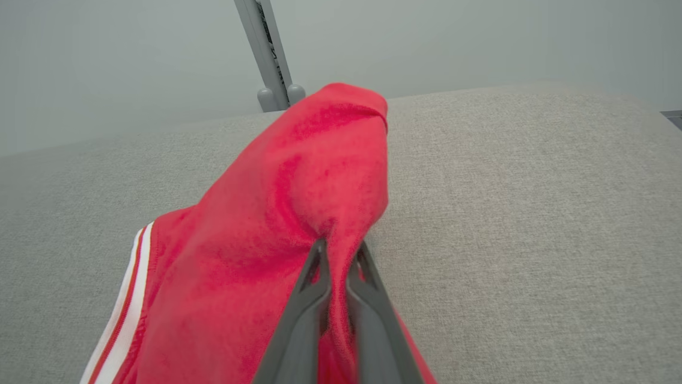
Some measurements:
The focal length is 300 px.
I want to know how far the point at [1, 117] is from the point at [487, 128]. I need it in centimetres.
It's about 111.0 centimetres.
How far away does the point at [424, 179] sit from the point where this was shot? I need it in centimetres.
Its depth is about 25.7 centimetres.
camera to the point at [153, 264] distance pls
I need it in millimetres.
Around 213 millimetres.
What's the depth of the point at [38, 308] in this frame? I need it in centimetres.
Estimated at 21.3 centimetres.
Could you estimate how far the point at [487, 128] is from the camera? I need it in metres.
That's 0.295 metres.
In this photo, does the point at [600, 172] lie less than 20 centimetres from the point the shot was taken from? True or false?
False.
